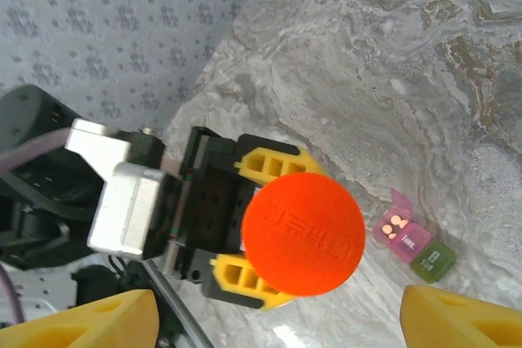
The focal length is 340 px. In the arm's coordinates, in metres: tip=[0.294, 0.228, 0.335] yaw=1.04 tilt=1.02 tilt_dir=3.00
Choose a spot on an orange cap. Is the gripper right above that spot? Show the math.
Orange cap: at (303, 227)
Spot straight below the gripper: (446, 328)
Error right in the image: about -0.007 m
Error up in the image: about 0.031 m
Image right, in the arm's axes = (cos(yaw), sin(yaw)) = (cos(1.04), sin(1.04)) = (0.506, 0.862)
Image up, in the arm's axes = (-sin(yaw), cos(yaw)) = (-0.862, 0.506)
Move = error right * image right + error up * image up = -0.007 * (0.506, 0.862) + 0.031 * (-0.862, 0.506) = (-0.030, 0.010) m
New position = tip + move = (0.294, 0.228) + (-0.030, 0.010) = (0.264, 0.238) m
Length of the move = sqrt((-0.030)^2 + 0.010^2) = 0.032 m
Lined up (within 0.02 m)? 0.032 >= 0.02, so no
